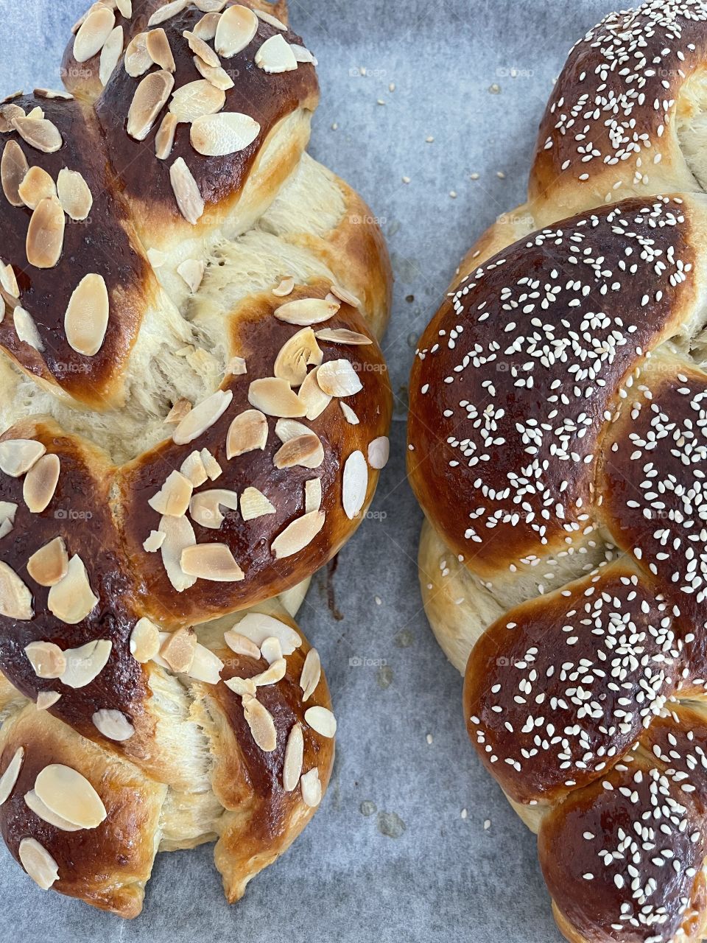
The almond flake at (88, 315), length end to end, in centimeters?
2.1 cm.

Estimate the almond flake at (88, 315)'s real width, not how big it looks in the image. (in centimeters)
1.1 cm.

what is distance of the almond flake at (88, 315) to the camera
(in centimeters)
27.9 cm.

